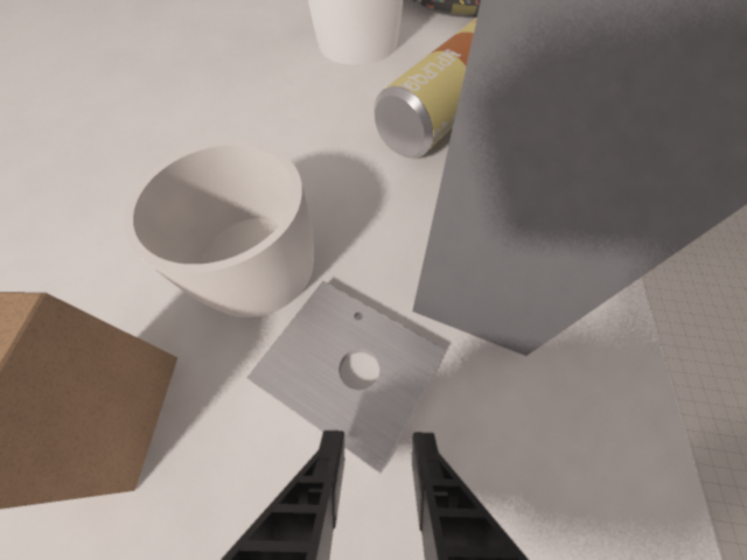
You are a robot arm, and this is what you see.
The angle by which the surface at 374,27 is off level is 85 deg.
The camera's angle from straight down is 29 deg.
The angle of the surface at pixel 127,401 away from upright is 0 deg.
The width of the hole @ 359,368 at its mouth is 0.9 in.
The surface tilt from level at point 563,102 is 90 deg.
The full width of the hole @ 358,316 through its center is 0.2 in.
